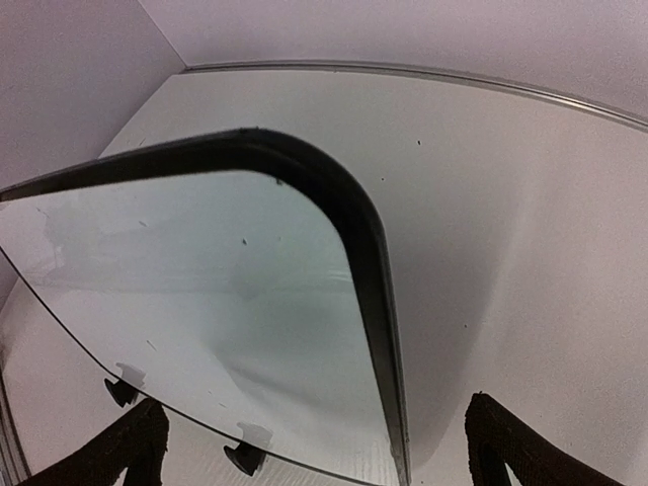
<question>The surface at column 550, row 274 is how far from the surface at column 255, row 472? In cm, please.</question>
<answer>25.8 centimetres</answer>
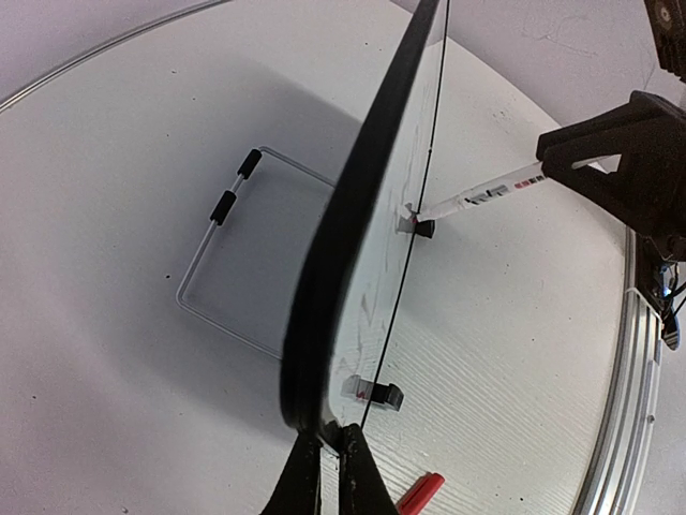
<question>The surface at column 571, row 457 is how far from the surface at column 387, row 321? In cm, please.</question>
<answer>24.3 centimetres</answer>
